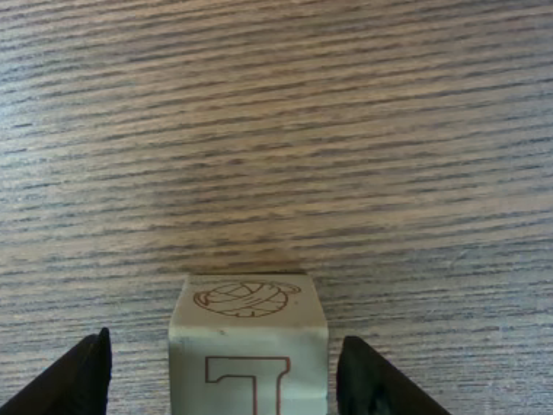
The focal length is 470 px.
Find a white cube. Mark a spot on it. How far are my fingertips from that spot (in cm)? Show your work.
Where the fingertips would meet: pixel (223, 358), depth ≈ 9.5 cm
White cube: pixel (249, 329), depth ≈ 8.8 cm
Forward = object depth - fingertip depth = 8.8 - 9.5 = -0.7 cm
Right of the fingertips ≈ 0.5 cm
Down from the fingertips ≈ -0.8 cm
Distance = √(forward² + right² + down²) = √((-0.7)² + 0.5² + (-0.8)²) = 1.2 cm
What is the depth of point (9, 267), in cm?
12.0
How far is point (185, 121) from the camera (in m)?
0.111
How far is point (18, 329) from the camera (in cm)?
12.3
